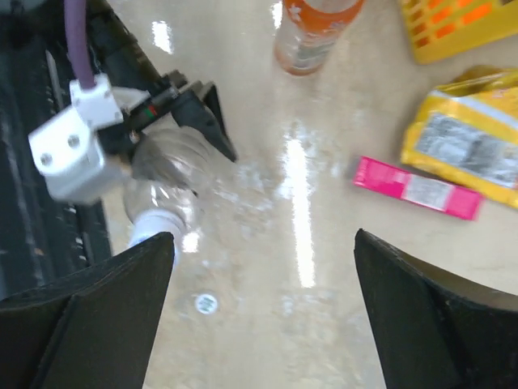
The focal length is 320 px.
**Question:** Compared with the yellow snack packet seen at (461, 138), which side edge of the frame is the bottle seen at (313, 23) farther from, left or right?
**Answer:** Right

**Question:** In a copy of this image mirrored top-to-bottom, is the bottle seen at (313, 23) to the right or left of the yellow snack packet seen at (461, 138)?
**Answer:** Left

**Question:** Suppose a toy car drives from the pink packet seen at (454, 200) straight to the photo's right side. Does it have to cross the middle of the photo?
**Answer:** No

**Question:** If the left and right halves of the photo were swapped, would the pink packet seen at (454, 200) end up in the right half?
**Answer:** No

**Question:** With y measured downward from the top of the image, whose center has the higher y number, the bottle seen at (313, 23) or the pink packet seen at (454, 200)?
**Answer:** The pink packet

